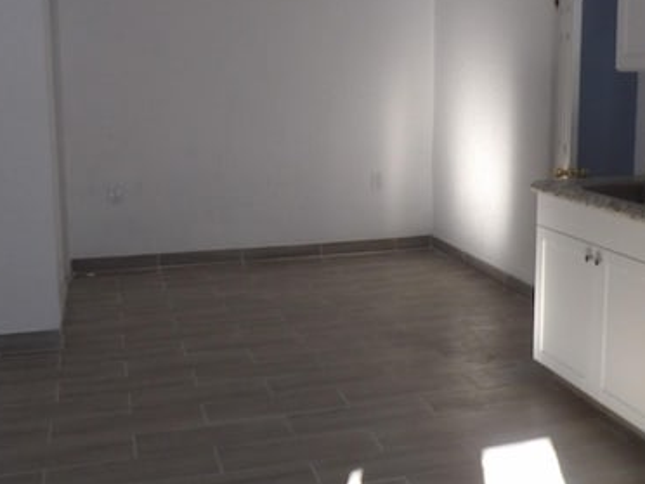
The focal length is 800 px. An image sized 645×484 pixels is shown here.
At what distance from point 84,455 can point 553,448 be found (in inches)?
70.4

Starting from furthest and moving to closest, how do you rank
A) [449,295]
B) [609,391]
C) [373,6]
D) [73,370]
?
[373,6] → [449,295] → [73,370] → [609,391]

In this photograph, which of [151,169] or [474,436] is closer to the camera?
[474,436]

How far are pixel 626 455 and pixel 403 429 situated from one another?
2.79 feet

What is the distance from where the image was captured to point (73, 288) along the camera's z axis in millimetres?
5373

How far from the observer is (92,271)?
228 inches

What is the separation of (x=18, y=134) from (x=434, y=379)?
7.85 ft

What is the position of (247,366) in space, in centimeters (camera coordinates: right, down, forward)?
(-37, 61, 398)

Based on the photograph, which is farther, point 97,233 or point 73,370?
point 97,233

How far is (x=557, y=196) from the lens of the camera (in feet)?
11.3

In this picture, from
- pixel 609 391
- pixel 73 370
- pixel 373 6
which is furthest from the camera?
pixel 373 6

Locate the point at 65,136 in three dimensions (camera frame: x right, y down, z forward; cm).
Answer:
(-181, -75, 559)

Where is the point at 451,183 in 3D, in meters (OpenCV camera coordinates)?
(1.00, -0.46, 6.11)

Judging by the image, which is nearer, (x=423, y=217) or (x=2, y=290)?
(x=2, y=290)

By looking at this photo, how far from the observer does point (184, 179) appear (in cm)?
591

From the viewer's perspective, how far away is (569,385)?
141 inches

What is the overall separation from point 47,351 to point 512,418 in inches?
93.8

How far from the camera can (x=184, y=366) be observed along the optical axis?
3998 mm

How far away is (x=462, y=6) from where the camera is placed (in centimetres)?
567

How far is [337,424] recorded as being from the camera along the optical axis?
3335 mm

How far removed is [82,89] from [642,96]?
3708 mm

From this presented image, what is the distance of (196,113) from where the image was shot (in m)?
5.85

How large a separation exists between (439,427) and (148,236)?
10.7 ft
